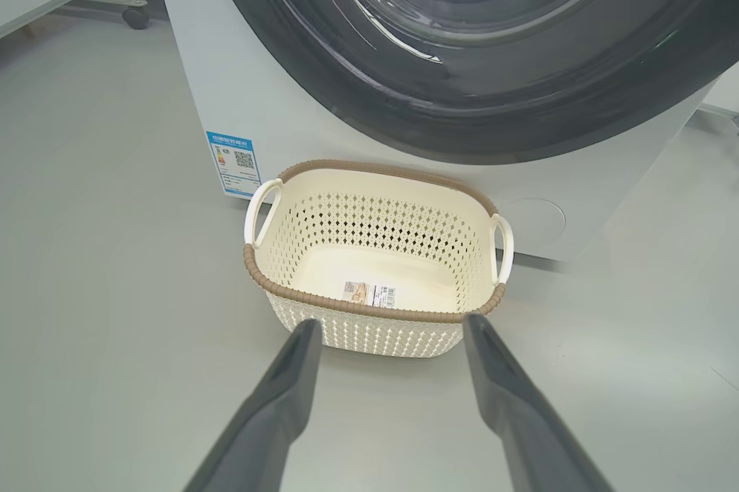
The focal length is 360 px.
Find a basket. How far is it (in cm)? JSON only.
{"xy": [370, 257], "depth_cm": 54.3}
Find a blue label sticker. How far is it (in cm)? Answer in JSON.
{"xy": [231, 149], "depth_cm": 49.6}
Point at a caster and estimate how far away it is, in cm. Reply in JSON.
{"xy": [135, 21], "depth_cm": 88.7}
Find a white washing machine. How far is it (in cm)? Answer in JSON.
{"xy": [528, 97], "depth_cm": 34.1}
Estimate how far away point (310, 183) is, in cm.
46.9
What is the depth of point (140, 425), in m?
0.38
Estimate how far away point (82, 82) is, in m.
0.75
